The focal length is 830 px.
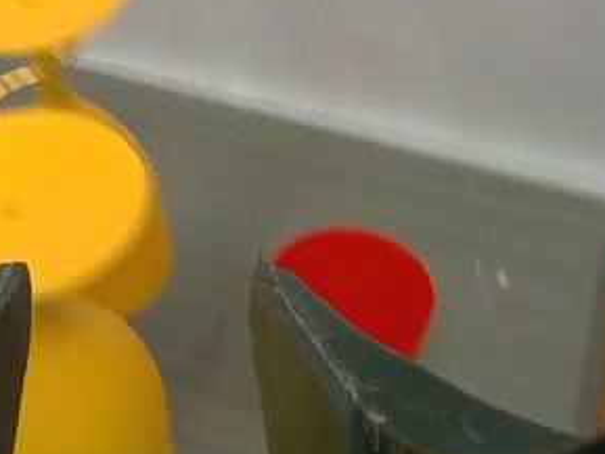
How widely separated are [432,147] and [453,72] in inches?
2.83

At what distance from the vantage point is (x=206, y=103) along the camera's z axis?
759 millimetres

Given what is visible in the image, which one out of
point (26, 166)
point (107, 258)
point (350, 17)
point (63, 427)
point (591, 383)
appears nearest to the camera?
point (107, 258)

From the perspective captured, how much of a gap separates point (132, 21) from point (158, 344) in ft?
1.071

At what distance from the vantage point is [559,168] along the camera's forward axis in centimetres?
70.7

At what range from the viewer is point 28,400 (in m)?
0.268

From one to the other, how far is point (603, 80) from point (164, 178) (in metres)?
0.346

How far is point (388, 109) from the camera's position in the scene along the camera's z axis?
733 mm

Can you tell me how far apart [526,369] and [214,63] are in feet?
1.232

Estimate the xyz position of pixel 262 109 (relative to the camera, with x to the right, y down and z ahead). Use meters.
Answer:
(-0.038, -0.107, 0.754)

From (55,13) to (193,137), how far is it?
44.9cm

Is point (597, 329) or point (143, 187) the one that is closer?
point (143, 187)

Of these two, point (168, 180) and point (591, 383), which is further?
point (168, 180)

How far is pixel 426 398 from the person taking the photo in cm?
8.9

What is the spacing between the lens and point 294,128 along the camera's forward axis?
0.740 meters

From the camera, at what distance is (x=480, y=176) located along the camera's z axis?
707mm

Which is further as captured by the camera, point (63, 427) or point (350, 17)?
point (350, 17)

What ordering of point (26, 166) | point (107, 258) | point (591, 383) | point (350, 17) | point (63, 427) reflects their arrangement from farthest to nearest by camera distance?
point (350, 17) → point (591, 383) → point (63, 427) → point (26, 166) → point (107, 258)

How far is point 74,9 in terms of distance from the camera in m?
0.282

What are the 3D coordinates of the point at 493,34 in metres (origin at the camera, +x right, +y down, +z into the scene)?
(0.140, -0.146, 0.647)

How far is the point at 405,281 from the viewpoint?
450 mm

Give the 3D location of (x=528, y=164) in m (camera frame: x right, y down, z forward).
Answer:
(0.180, -0.052, 0.712)

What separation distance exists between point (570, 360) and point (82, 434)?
0.405 m
